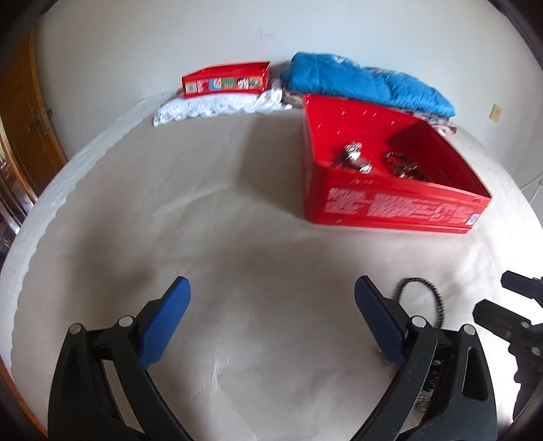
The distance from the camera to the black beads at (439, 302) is 6 inches.
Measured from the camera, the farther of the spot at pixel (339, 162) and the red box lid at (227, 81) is the red box lid at (227, 81).
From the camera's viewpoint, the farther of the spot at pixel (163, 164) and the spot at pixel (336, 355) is the spot at pixel (163, 164).
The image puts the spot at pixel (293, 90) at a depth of 16 inches.
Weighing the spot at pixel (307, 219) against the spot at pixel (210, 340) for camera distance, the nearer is the spot at pixel (210, 340).
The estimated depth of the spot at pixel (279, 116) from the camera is 15 inches.
